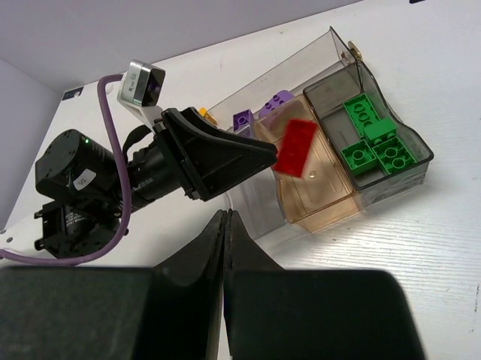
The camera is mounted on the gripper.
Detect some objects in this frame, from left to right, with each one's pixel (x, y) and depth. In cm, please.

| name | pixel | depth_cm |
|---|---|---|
| purple toy block | [240, 119] | 48.4 |
| purple toy block | [283, 96] | 43.3 |
| clear plastic bin | [325, 74] | 45.9 |
| green toy block | [358, 157] | 36.7 |
| green toy block | [361, 110] | 39.0 |
| green toy block | [375, 134] | 34.5 |
| green toy block | [393, 156] | 33.7 |

